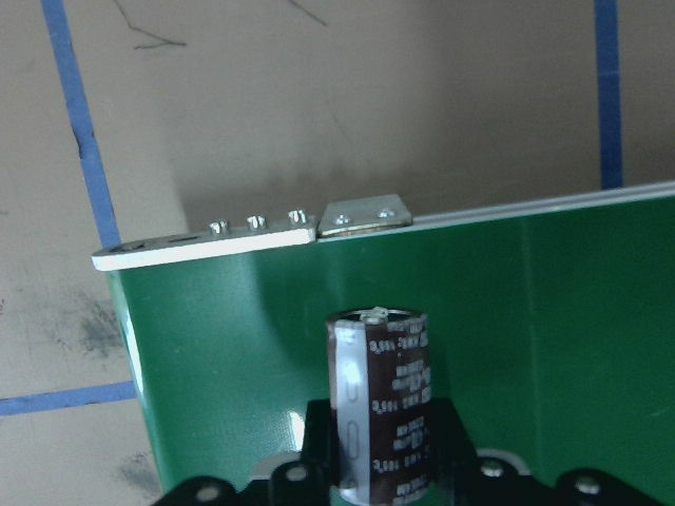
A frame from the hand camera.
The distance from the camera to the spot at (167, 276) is 17 cm.
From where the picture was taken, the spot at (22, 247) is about 25 cm away.
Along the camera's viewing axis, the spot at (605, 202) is 16 cm out.
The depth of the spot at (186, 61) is 22 cm.
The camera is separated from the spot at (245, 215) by 24 cm.
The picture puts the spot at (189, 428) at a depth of 19 cm.
